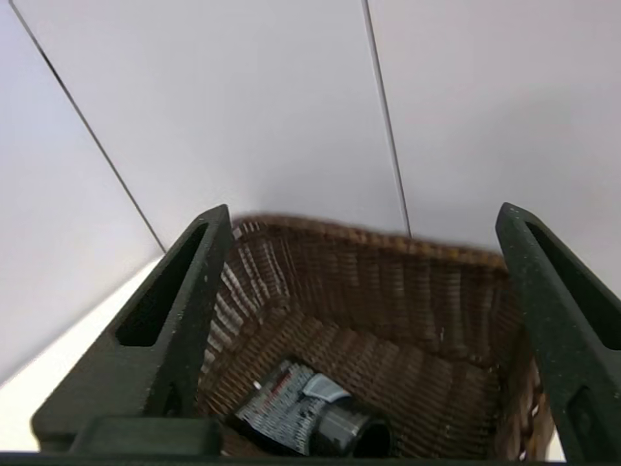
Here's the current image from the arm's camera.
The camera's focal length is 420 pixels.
[request] Depth ordering question: pixel (440, 30) in front of pixel (455, 199) relative to the camera? Return a boolean.
[reply] True
[request] What is the direct line distance between pixel (586, 199) and pixel (455, 199) (millimetres)? A rough figure will do. Number only.
[reply] 88
[request] What's the distance from my viewpoint to pixel (444, 120) (millimetres)? A rough figure will do. Number only.
[reply] 289
[request] Please tell me the depth of pixel (543, 131) as seen from the camera. (Unit: millimetres) A rough figure will do. Number only.
[reply] 259
[request] Is the gap between the camera and pixel (515, 96) smaller than 600 mm? Return a boolean.
[reply] True
[request] What is the distance between the camera and pixel (420, 81) (millimetres)? A rough figure will do. Number only.
[reply] 282
[request] Range to pixel (586, 199) (millimetres)? A rough figure will do. Number only.
[reply] 269
[request] So how far is pixel (515, 96) from pixel (444, 120) (millimetres)? A rough figure will do. Number only.
[reply] 48
